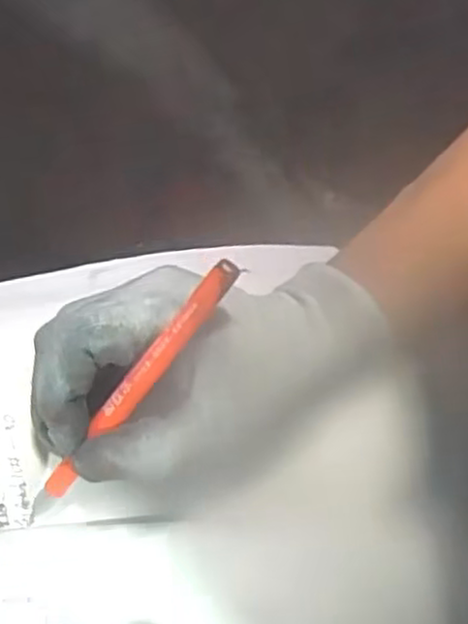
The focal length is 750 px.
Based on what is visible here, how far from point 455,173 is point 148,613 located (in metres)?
0.235

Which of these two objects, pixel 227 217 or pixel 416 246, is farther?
pixel 227 217

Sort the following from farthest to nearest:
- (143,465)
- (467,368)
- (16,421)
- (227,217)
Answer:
(227,217) > (467,368) > (16,421) > (143,465)

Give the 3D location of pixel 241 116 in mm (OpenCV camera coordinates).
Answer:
(6, -227, 913)

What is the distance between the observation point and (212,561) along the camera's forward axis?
1.043 ft

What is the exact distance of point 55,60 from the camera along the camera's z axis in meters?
0.942

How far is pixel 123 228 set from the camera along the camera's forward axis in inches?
34.72

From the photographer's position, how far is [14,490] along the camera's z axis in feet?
1.010

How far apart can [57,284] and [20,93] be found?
577 mm

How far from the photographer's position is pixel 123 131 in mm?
919

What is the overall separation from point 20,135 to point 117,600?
721mm

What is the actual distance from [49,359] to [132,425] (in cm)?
4.0

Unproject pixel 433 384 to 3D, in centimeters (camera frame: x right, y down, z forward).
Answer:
(9.0, 3.4, 35.4)

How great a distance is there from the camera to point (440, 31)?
0.969m

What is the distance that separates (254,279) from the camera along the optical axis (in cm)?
43.8

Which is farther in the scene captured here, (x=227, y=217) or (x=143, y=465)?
(x=227, y=217)

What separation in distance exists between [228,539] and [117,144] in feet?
2.219

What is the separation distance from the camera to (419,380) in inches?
13.95

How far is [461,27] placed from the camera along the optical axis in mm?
971

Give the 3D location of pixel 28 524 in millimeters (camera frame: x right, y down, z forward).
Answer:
(-88, 91, 307)

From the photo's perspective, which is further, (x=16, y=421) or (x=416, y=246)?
(x=416, y=246)

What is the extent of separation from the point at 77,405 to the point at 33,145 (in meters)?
0.693

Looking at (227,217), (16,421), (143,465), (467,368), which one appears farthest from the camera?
(227,217)
